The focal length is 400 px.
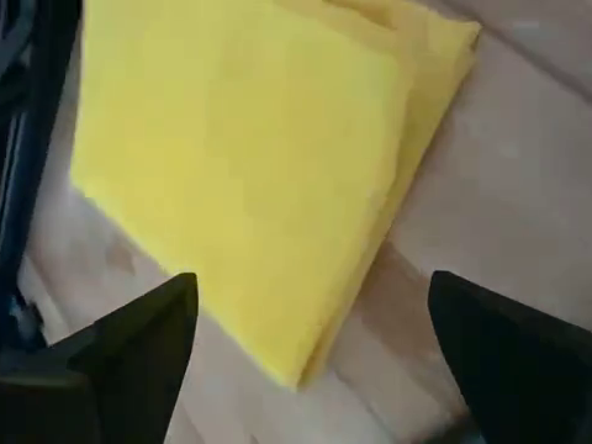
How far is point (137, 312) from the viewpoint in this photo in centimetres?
7.6

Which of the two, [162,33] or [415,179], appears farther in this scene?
[162,33]

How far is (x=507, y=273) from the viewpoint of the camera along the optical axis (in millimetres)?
127

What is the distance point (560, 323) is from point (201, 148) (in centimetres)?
16.3

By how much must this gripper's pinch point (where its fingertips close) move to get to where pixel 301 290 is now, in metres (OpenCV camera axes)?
(-0.005, 0.010, 0.062)

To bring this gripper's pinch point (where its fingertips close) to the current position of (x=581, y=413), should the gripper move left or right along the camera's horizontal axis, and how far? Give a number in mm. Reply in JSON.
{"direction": "right", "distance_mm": 36}

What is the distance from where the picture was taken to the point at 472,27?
12.3 cm

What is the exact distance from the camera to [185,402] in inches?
9.82

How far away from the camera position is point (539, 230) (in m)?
0.120

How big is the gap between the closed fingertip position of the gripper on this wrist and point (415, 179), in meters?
0.058

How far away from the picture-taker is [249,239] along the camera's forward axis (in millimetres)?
185

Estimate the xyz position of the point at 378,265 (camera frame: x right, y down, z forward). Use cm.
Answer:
(3.1, 1.7, 15.5)

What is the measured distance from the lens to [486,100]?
124 millimetres

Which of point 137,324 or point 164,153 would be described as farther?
point 164,153

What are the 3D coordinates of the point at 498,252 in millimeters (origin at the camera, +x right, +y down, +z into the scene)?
(64, 10, 127)

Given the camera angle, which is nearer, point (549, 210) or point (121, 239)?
point (549, 210)

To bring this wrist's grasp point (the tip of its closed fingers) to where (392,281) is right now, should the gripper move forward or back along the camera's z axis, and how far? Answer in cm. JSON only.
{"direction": "forward", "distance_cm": 4.2}

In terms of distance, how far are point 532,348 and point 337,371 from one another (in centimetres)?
11.3

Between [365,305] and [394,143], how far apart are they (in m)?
0.064

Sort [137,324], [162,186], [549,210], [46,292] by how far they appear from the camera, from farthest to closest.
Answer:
[46,292]
[162,186]
[549,210]
[137,324]

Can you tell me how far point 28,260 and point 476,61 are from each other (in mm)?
414

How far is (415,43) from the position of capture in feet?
0.433

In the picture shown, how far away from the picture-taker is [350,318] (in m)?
0.166

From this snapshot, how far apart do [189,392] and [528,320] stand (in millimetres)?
219

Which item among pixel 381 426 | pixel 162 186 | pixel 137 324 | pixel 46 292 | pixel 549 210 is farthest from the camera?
pixel 46 292

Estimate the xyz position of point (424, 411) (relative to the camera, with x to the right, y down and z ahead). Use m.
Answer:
(0.048, 0.071, 0.150)

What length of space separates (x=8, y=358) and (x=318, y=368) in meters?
0.390
